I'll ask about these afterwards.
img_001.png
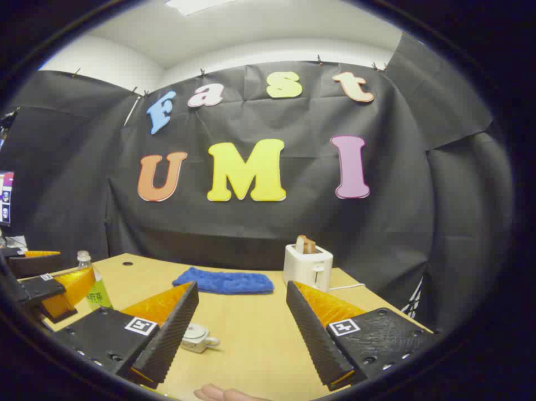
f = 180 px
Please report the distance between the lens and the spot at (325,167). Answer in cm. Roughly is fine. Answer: roughly 69 cm
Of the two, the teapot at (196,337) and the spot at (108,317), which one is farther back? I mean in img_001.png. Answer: the teapot at (196,337)
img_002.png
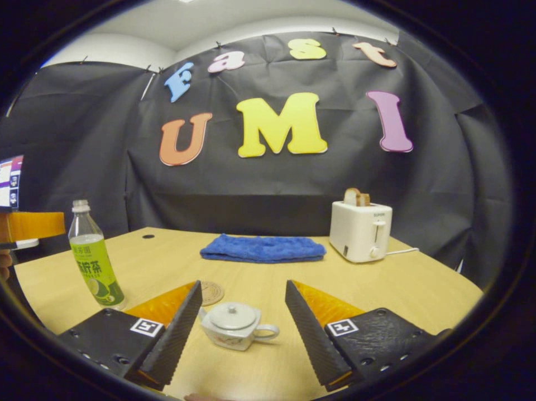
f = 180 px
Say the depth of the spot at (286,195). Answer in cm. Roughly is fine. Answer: roughly 64 cm
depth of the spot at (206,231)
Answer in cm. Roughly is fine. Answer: roughly 75 cm
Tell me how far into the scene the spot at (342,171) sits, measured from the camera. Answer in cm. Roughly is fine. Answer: roughly 58 cm
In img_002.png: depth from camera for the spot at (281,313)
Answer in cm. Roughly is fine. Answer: roughly 23 cm
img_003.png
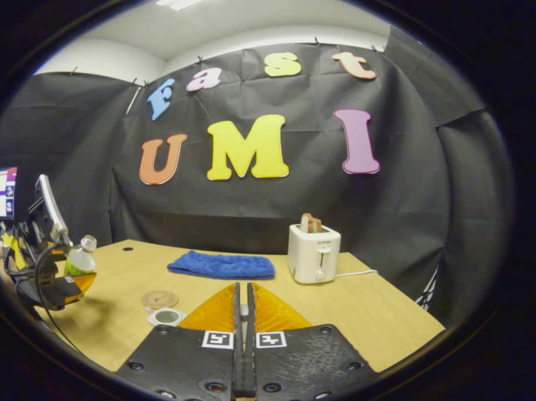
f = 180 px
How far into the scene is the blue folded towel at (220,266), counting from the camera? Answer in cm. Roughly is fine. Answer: roughly 53 cm
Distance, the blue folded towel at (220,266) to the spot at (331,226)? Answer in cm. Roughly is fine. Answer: roughly 41 cm
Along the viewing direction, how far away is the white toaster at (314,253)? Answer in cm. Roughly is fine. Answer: roughly 42 cm
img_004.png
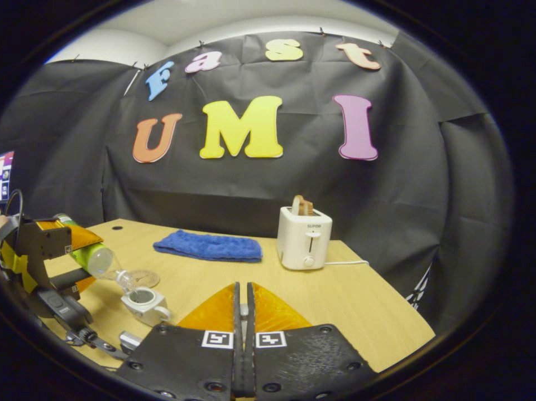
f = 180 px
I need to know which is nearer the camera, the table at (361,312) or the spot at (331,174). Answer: the table at (361,312)
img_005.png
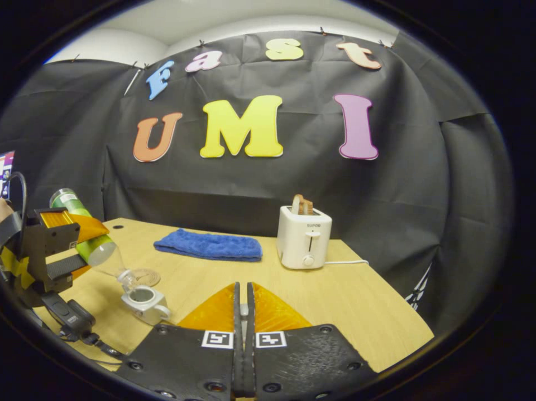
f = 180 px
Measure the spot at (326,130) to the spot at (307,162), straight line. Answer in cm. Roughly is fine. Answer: roughly 15 cm
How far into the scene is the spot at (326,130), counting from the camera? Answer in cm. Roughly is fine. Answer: roughly 57 cm
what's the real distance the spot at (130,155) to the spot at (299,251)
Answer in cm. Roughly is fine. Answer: roughly 100 cm
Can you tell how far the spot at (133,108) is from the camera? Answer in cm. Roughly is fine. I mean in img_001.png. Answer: roughly 101 cm
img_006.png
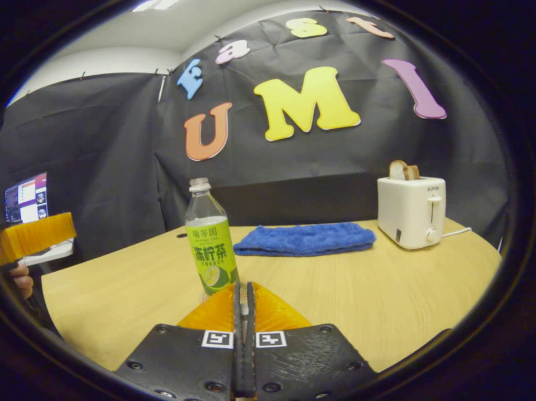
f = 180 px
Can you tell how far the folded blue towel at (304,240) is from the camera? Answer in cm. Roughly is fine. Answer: roughly 44 cm
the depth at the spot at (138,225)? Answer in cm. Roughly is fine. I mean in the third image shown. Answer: roughly 81 cm
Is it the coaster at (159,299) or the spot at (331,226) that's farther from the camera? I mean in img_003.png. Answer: the spot at (331,226)
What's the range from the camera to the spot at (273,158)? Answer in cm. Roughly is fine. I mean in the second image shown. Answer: roughly 65 cm
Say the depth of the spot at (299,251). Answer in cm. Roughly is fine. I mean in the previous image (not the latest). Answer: roughly 43 cm
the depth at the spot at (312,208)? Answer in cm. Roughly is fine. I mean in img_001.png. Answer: roughly 69 cm
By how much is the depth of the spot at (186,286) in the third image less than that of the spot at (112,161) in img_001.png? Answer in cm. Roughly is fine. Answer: 49 cm
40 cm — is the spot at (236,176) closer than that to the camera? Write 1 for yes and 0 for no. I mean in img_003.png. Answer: 0
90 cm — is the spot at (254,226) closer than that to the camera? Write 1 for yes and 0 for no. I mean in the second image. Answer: 1
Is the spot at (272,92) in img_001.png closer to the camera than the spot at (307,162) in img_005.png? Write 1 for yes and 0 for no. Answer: 0
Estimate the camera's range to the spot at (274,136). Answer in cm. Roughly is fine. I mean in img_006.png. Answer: roughly 62 cm
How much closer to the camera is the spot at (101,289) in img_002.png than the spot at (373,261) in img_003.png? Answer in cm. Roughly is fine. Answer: 44 cm
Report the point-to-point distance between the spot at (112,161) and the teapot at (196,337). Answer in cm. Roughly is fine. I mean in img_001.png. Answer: roughly 129 cm
